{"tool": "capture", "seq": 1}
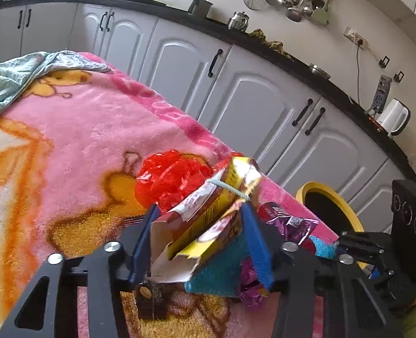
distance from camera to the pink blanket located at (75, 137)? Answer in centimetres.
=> 19.6
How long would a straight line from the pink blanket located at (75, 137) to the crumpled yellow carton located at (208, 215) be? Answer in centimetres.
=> 18.5
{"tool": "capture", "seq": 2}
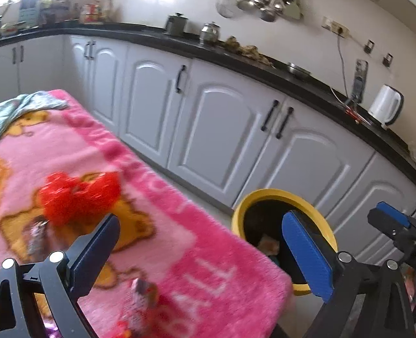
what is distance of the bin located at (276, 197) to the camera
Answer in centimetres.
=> 48.2
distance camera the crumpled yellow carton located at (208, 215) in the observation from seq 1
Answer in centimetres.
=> 12.0
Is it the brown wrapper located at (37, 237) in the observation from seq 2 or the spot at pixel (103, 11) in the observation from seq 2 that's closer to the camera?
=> brown wrapper located at (37, 237) in the observation from seq 2
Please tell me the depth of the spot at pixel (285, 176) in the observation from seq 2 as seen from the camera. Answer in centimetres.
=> 75.4
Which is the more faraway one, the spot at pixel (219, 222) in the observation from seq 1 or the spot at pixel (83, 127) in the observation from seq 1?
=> spot at pixel (83, 127) in the observation from seq 1
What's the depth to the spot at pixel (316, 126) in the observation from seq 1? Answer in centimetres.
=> 66.8
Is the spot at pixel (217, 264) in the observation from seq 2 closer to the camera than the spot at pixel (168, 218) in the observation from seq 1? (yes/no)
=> no
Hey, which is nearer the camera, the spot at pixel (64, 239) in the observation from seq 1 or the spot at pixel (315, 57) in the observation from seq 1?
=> spot at pixel (64, 239) in the observation from seq 1
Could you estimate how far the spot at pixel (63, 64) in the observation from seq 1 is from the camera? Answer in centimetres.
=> 29.1
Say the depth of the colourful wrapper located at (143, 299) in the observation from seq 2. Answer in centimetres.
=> 15.7
